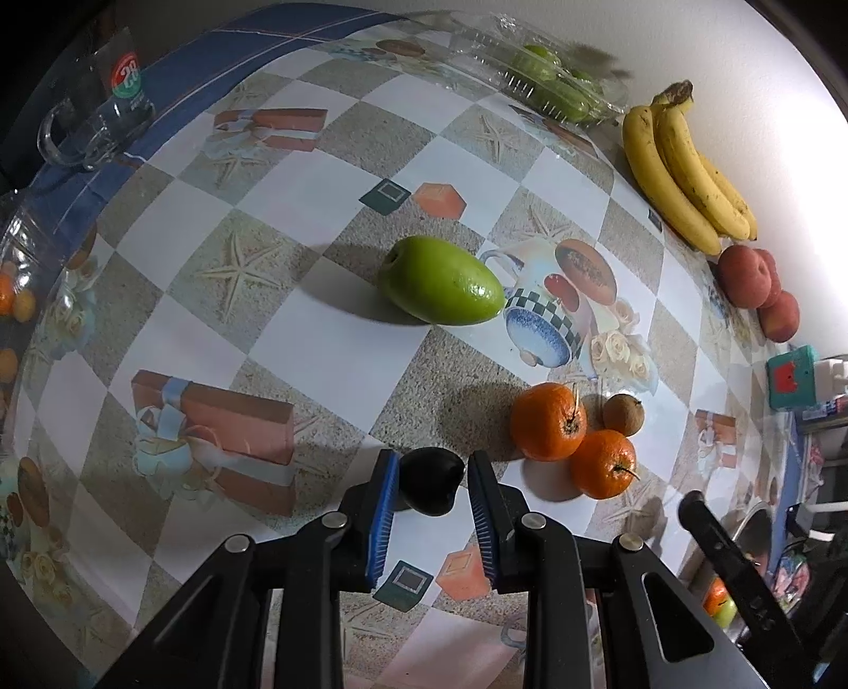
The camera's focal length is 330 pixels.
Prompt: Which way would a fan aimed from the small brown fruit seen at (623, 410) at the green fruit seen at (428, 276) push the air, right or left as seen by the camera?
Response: left

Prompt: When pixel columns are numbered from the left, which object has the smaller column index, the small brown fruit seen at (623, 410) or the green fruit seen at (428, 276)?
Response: the green fruit

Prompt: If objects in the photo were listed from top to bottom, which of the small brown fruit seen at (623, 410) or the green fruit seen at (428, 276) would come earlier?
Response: the green fruit

